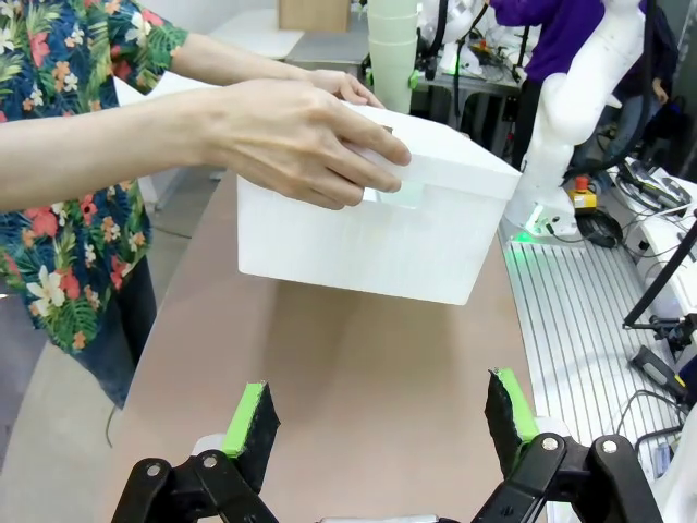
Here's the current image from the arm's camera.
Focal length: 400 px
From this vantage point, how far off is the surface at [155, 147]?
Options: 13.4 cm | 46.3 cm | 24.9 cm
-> 24.9 cm
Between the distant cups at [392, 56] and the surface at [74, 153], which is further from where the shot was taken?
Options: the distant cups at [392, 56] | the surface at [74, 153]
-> the distant cups at [392, 56]
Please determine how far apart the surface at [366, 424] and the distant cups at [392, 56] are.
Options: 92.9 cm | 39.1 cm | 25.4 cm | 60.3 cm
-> 60.3 cm
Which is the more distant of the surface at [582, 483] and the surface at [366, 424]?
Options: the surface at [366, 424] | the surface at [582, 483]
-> the surface at [366, 424]
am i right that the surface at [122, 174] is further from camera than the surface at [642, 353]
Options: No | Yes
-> No
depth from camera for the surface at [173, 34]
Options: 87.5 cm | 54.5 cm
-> 54.5 cm
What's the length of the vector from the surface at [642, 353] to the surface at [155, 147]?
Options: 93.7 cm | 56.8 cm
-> 93.7 cm
